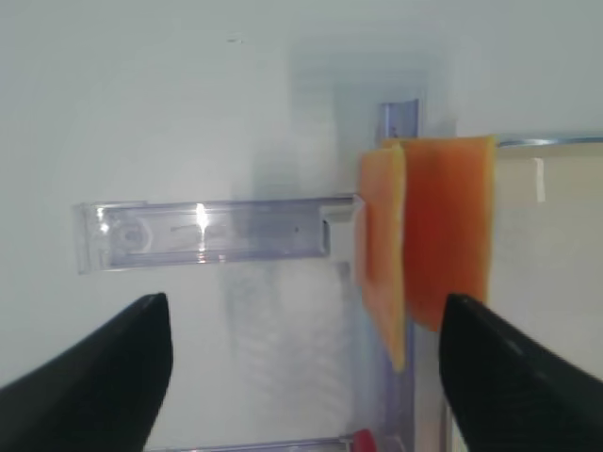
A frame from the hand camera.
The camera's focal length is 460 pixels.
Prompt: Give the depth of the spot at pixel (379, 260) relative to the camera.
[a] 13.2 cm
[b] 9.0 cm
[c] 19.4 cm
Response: c

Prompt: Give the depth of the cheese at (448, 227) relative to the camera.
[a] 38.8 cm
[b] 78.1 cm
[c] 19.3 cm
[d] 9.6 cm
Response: c

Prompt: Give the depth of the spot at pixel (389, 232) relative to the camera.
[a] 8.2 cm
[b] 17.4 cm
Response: b

